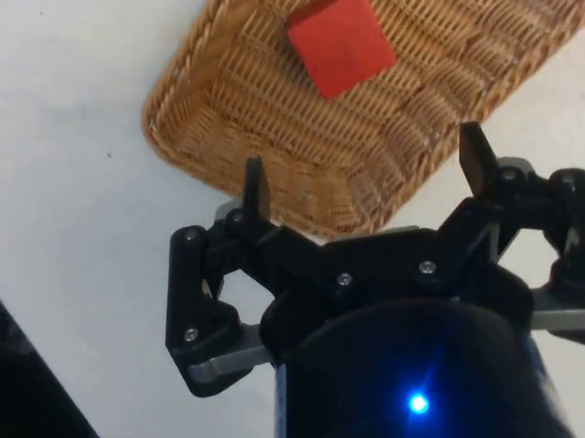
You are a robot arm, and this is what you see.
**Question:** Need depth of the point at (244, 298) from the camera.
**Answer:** Its depth is about 0.545 m.

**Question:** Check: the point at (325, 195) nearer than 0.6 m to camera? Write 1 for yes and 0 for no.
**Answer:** 1

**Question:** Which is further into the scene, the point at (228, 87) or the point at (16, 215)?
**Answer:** The point at (16, 215) is more distant.

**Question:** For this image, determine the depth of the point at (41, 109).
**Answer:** Approximately 0.428 m.

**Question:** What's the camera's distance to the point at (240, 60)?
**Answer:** Somewhere near 0.385 m.

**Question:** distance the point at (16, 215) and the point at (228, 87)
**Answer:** Just about 0.233 m.

